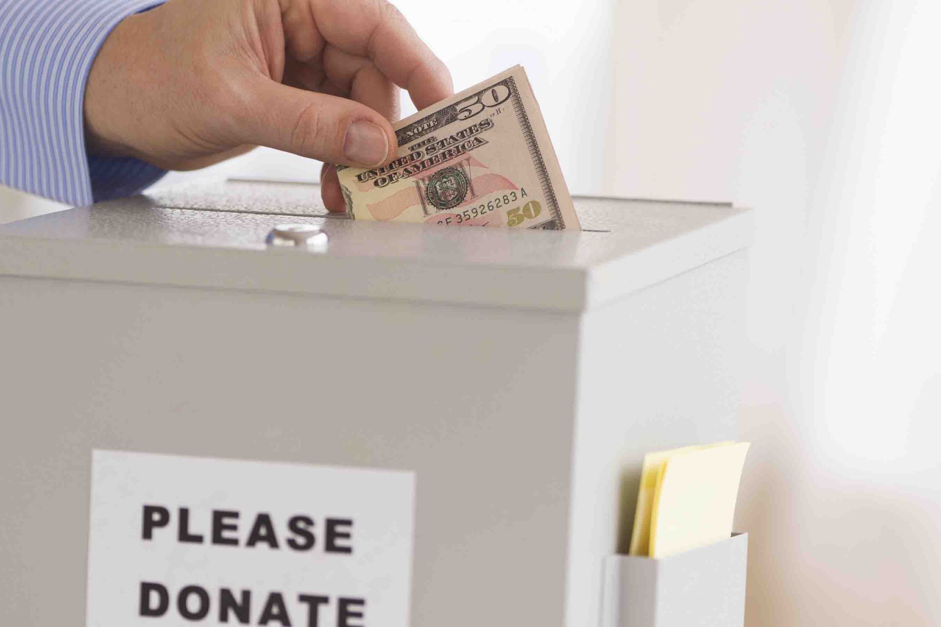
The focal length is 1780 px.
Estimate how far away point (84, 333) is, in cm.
59.2
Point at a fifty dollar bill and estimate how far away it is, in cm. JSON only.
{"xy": [468, 164], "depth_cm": 69.7}
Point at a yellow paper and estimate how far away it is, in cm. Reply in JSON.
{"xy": [695, 499], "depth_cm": 63.2}
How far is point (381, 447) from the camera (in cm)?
57.7
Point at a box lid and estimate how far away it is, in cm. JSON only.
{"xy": [361, 252], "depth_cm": 58.2}
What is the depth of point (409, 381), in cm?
57.4
